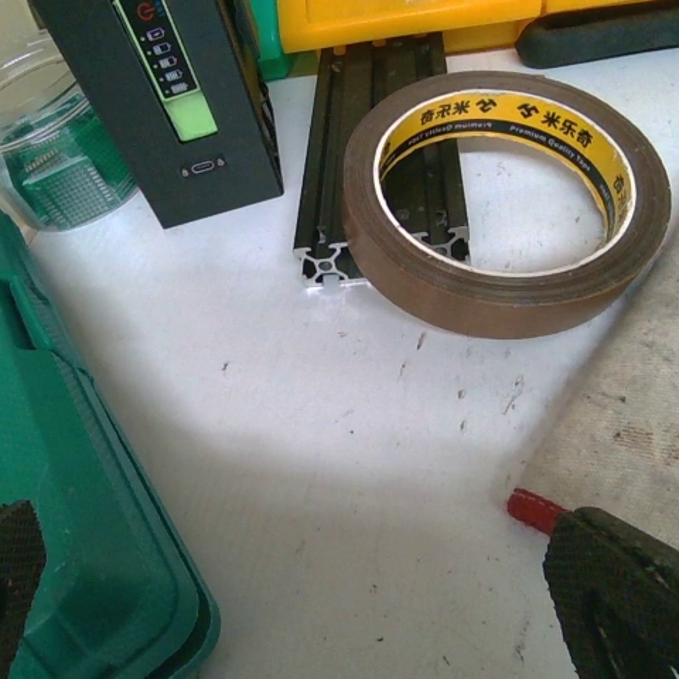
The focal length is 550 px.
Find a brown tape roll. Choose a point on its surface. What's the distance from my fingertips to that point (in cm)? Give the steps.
Where the fingertips would meet: pixel (298, 540), depth ≈ 9.5 cm
Brown tape roll: pixel (545, 113), depth ≈ 18.7 cm
Forward = object depth - fingertip depth = 18.7 - 9.5 = 9.2 cm
Right of the fingertips ≈ 8.5 cm
Down from the fingertips ≈ -11.3 cm
Total distance = sqrt(forward^2 + right^2 + down^2) = sqrt(9.2^2 + 8.5^2 + (-11.3)^2) = 16.9 cm
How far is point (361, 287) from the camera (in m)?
0.207
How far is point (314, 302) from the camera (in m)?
0.209
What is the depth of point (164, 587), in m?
0.115
